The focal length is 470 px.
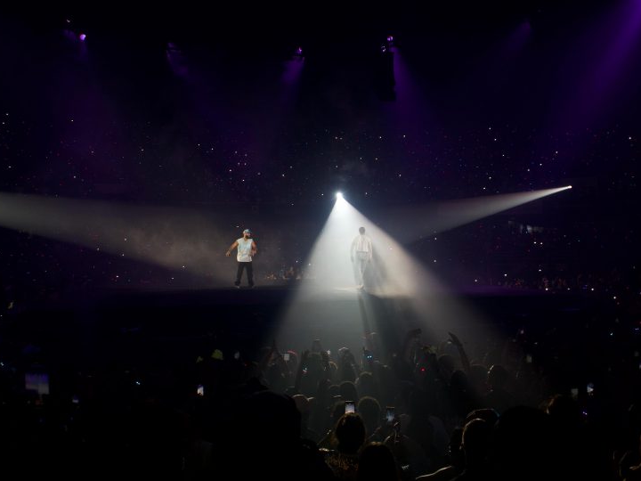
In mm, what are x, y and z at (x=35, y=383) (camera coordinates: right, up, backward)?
(-3371, -1688, -5522)

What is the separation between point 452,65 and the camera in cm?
1816

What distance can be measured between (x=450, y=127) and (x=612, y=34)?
6332 mm

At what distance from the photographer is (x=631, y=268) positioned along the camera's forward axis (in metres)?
16.3

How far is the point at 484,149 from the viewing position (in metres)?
19.9

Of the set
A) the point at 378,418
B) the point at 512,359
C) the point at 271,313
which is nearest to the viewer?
the point at 378,418

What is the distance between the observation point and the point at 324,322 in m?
11.8

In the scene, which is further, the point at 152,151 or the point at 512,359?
the point at 152,151

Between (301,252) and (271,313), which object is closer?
(271,313)

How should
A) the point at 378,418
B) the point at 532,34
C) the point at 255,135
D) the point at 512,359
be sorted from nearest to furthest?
the point at 378,418
the point at 512,359
the point at 532,34
the point at 255,135

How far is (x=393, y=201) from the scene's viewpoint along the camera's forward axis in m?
20.7

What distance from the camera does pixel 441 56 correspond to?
17753 mm

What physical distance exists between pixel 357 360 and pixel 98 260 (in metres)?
12.0

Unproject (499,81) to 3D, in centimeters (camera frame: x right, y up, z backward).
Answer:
(706, 625, -1852)

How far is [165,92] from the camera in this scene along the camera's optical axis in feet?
59.6

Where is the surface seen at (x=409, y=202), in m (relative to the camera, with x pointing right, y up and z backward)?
(3.92, 1.68, -20.81)

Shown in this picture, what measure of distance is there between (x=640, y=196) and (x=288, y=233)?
551 inches

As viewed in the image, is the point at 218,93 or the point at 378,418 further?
the point at 218,93

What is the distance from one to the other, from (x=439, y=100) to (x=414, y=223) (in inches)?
211

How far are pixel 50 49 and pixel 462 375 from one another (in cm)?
1701

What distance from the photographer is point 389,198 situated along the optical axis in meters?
20.7

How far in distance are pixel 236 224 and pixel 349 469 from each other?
60.1ft

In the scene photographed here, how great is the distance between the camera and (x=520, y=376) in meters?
6.07
